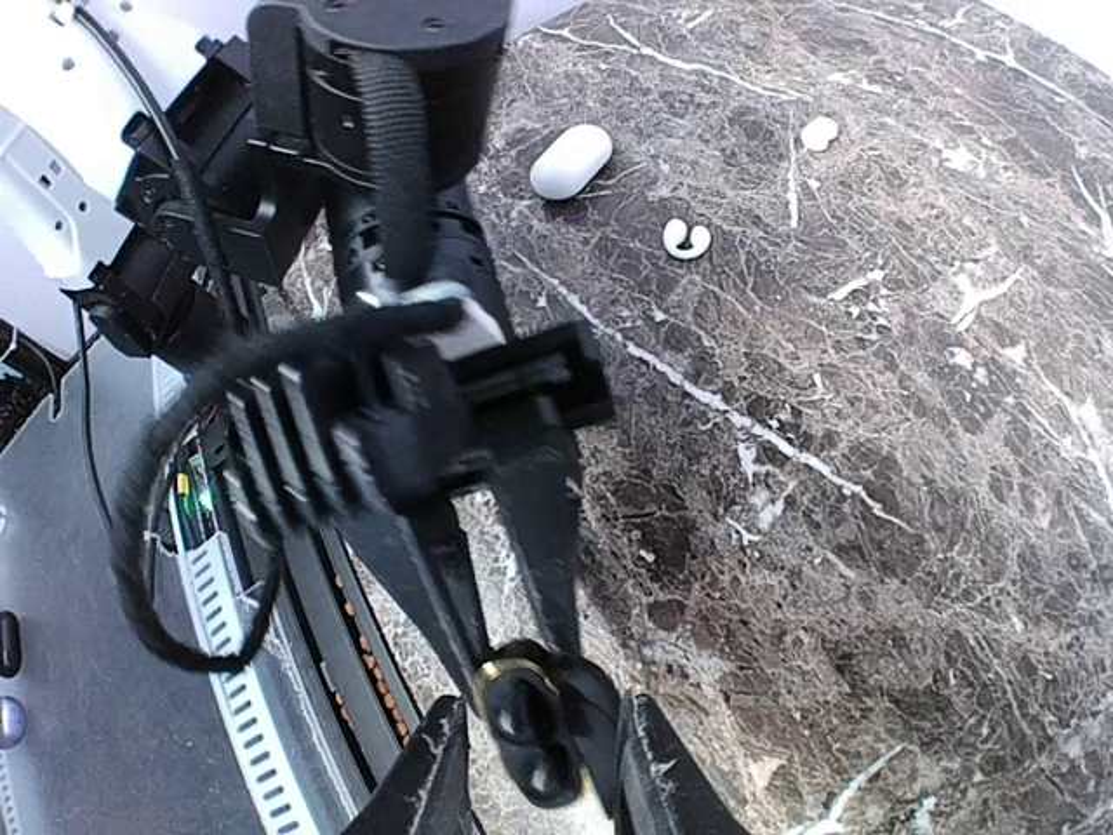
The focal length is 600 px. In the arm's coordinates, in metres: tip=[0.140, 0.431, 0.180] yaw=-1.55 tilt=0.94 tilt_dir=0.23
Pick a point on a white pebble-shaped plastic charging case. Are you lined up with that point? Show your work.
White pebble-shaped plastic charging case: pixel (581, 148)
Where the gripper would land if it went straight down: (652, 704)
Offset right in the picture ≈ -0.014 m
Offset up in the picture ≈ 0.331 m
Picture right, in the arm's axes = (cos(yaw), sin(yaw)) = (cos(-1.55), sin(-1.55)) = (0.021, -1.000)
Picture up, in the arm's axes = (-sin(yaw), cos(yaw)) = (1.000, 0.021)
Move = offset right * picture right + offset up * picture up = -0.014 * (0.021, -1.000) + 0.331 * (1.000, 0.021) = (0.331, 0.021) m
Target = tip + move = (0.140, 0.431) + (0.331, 0.021) = (0.471, 0.452) m
Length of the move = sqrt(0.331^2 + 0.021^2) = 0.332 m
Lined up (within 0.02 m)? 0.332 >= 0.02, so no
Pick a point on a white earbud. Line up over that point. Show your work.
White earbud: pixel (686, 244)
Where the gripper would land if it went straight down: (652, 704)
Offset right in the picture ≈ 0.040 m
Offset up in the picture ≈ 0.245 m
Picture right, in the arm's axes = (cos(yaw), sin(yaw)) = (cos(-1.55), sin(-1.55)) = (0.021, -1.000)
Picture up, in the arm's axes = (-sin(yaw), cos(yaw)) = (1.000, 0.021)
Move = offset right * picture right + offset up * picture up = 0.040 * (0.021, -1.000) + 0.245 * (1.000, 0.021) = (0.246, -0.035) m
Target = tip + move = (0.140, 0.431) + (0.246, -0.035) = (0.386, 0.396) m
Length of the move = sqrt(0.246^2 + (-0.035)^2) = 0.248 m
Already lined up (within 0.02 m)? 0.248 >= 0.02, so no
